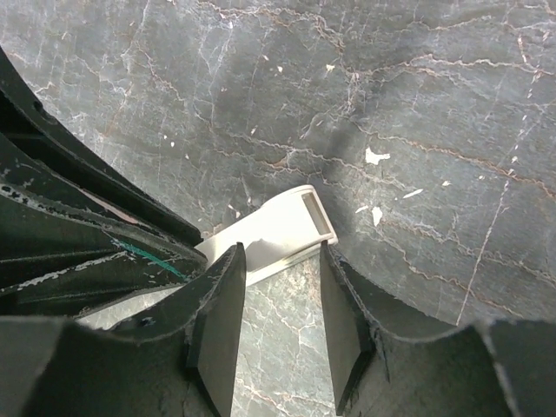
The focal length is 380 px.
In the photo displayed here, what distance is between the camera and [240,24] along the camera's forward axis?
0.194 m

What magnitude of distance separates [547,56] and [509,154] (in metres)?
0.036

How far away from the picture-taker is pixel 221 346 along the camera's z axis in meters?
0.089

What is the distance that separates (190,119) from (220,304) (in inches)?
5.72

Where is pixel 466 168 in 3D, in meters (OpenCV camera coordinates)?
(0.073, -0.015, 0.142)

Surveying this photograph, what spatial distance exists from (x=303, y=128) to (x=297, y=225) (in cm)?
5.3

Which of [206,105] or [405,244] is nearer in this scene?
[405,244]

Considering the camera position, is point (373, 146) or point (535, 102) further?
point (373, 146)

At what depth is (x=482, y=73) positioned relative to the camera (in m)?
0.139

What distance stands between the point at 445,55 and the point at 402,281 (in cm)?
9.2

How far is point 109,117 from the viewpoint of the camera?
245mm

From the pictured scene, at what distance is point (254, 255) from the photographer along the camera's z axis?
152 millimetres

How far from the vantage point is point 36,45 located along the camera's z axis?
0.940ft

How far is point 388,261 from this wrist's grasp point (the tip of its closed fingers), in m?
0.046

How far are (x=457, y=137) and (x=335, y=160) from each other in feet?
0.166

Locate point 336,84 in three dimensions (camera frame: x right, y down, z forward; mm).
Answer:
(26, -56, 168)

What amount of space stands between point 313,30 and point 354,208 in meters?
0.085

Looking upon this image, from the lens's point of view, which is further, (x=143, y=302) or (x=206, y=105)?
(x=143, y=302)

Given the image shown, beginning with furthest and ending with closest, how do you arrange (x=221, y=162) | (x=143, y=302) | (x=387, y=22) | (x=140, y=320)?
(x=143, y=302), (x=221, y=162), (x=387, y=22), (x=140, y=320)

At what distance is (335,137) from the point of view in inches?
6.63

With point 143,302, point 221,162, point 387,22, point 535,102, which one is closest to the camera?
point 535,102

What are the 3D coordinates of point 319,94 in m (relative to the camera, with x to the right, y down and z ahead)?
(0.019, -0.052, 0.172)

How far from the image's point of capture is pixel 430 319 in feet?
0.249

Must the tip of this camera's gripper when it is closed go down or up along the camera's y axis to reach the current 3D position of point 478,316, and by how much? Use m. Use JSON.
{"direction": "down", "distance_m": 0.024}

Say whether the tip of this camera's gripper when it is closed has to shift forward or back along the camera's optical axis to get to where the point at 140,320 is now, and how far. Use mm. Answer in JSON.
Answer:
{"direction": "back", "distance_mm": 73}

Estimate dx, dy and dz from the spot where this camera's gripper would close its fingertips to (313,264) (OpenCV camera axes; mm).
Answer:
(14, 9, 25)

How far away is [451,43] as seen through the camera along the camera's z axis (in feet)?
0.474
